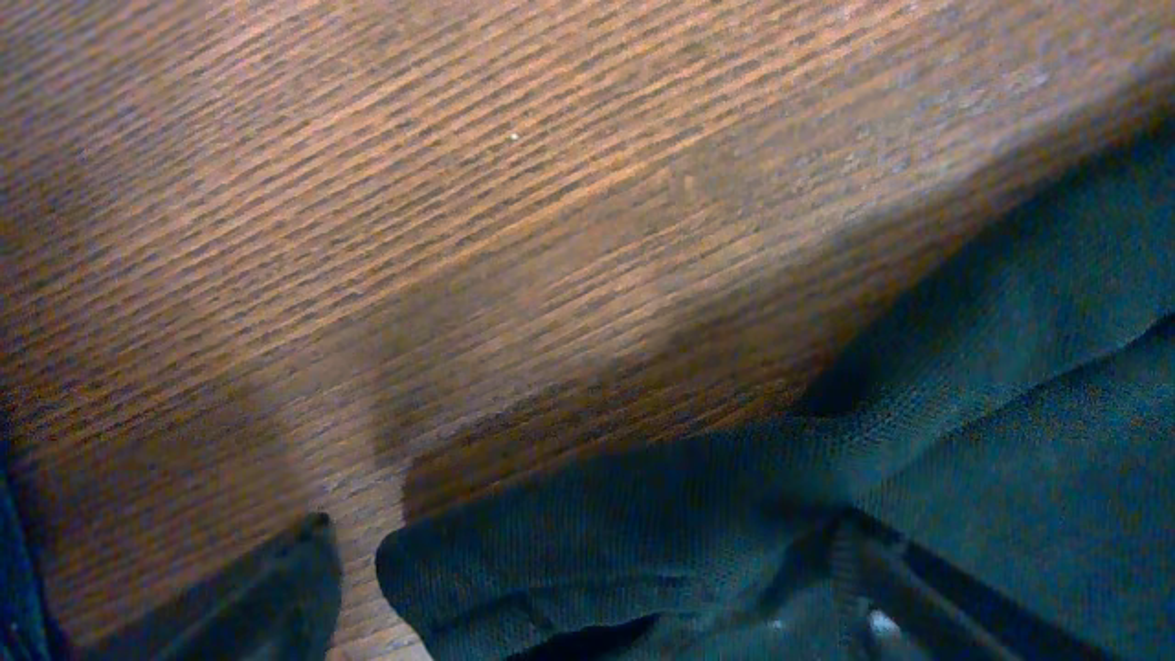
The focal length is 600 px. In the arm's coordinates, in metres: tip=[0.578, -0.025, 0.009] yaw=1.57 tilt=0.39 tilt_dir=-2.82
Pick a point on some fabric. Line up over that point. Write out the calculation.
Fabric: at (981, 430)
Where the gripper would land: (584, 541)
Error right in the picture ≈ 0.062 m
Error up in the picture ≈ 0.019 m
Picture right, in the arm's axes = (cos(yaw), sin(yaw)) = (cos(1.57), sin(1.57)) = (0.001, 1.000)
Picture up, in the arm's axes = (-sin(yaw), cos(yaw)) = (-1.000, 0.001)
Move = error right * picture right + error up * picture up = 0.062 * (0.001, 1.000) + 0.019 * (-1.000, 0.001) = (-0.019, 0.062) m
New position = tip + move = (0.578, -0.025) + (-0.019, 0.062) = (0.559, 0.037) m
Distance to move = sqrt((-0.019)^2 + 0.062^2) = 0.065 m
Lined up to begin with (within 0.02 m)? 0.065 >= 0.02, so no
